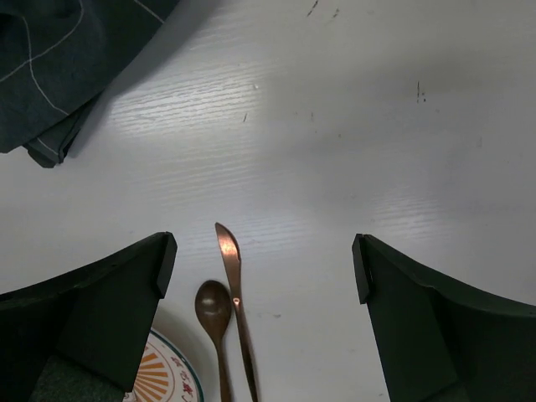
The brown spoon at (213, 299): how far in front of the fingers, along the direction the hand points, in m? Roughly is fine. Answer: Roughly 0.03 m.
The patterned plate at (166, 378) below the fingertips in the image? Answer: Yes.
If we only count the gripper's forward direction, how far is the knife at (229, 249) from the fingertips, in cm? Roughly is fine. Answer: About 6 cm, forward only.
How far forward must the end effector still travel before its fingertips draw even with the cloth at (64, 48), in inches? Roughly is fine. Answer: About 5 in, forward only.
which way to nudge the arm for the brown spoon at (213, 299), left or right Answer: left
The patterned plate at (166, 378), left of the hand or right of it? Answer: Easy: left.
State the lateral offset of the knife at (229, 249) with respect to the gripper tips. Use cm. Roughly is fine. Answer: Approximately 3 cm to the left.
